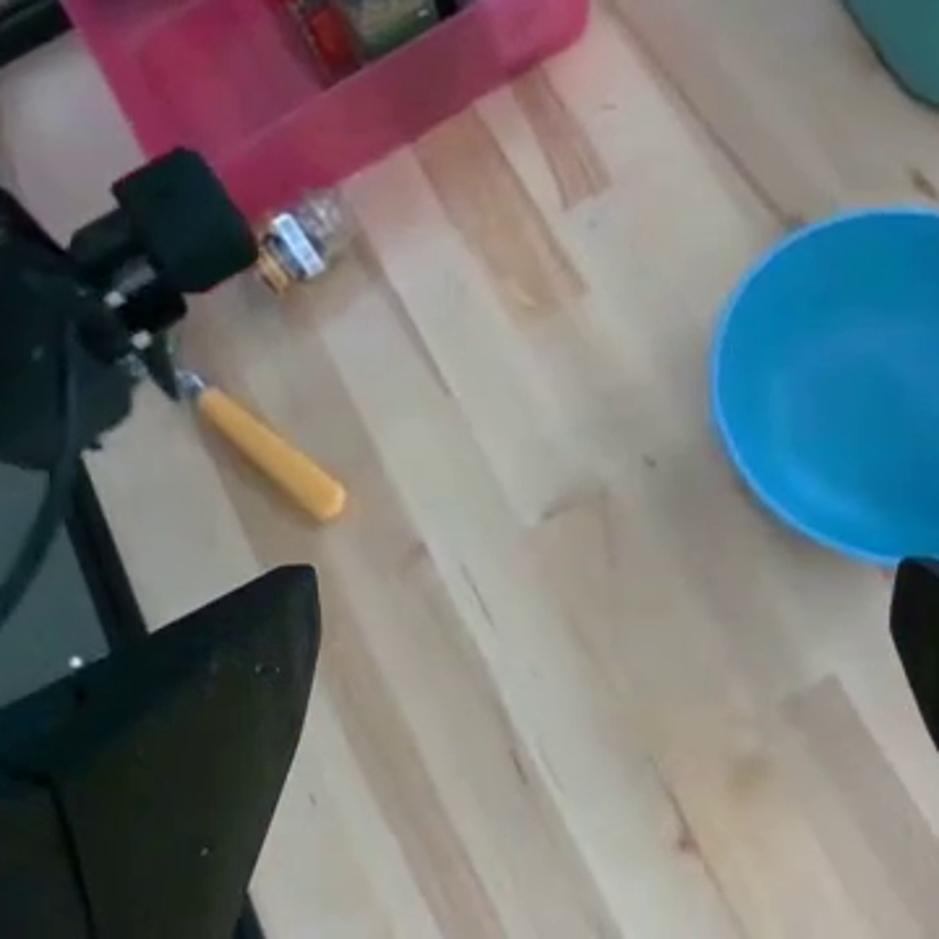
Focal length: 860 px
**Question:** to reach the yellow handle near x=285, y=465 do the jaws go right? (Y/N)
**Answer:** N.

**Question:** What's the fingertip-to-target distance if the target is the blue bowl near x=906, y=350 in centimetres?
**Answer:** Roughly 33.0 cm.

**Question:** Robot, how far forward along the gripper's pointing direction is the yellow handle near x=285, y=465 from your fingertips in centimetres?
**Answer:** Roughly 29.9 cm.

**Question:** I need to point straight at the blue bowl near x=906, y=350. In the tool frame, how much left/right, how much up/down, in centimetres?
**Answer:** 15.5 cm right / 3.3 cm down.

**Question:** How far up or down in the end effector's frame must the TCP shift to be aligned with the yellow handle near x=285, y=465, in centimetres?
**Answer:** 9.3 cm down.

